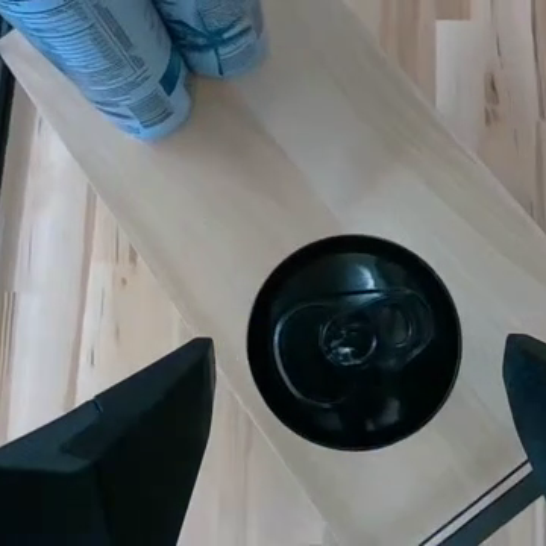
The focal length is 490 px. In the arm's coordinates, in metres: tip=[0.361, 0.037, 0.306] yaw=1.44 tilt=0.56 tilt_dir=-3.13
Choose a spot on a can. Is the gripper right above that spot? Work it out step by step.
Can: at (102, 38)
Going straight down, the gripper lands at: (360, 373)
Error right in the image ≈ -0.102 m
Error up in the image ≈ 0.135 m
Image right, in the arm's axes = (cos(yaw), sin(yaw)) = (cos(1.44), sin(1.44)) = (0.130, 0.991)
Image up, in the arm's axes = (-sin(yaw), cos(yaw)) = (-0.991, 0.130)
Move = error right × image right + error up × image up = -0.102 × (0.130, 0.991) + 0.135 × (-0.991, 0.130) = (-0.147, -0.084) m
Target = tip + move = (0.361, 0.037) + (-0.147, -0.084) = (0.214, -0.047) m
Length of the move = √((-0.147)² + (-0.084)²) = 0.169 m
Lined up (within 0.02 m)? 0.169 ≥ 0.02, so no
